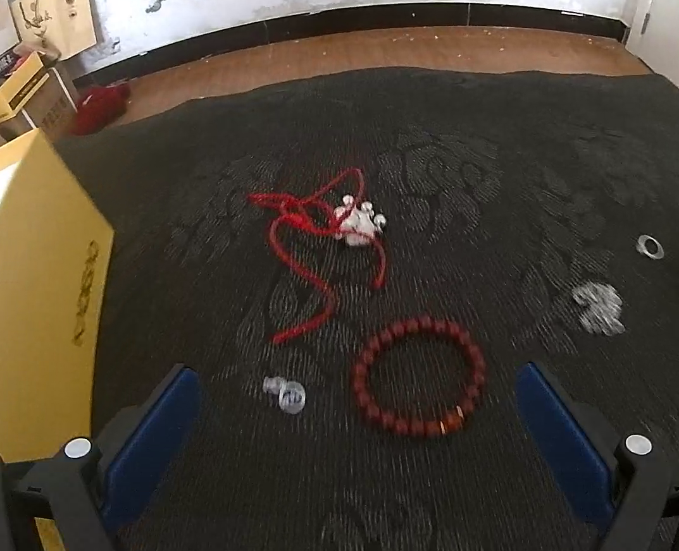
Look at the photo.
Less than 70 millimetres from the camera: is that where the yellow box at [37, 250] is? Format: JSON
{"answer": false}
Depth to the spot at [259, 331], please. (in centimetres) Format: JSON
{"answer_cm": 21.0}
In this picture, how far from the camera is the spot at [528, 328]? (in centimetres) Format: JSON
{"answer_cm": 19.3}
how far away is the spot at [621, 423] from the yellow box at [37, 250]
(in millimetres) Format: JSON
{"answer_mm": 329}
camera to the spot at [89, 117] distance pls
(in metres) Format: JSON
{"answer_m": 1.097}
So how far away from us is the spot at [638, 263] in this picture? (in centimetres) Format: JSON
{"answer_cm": 20.2}
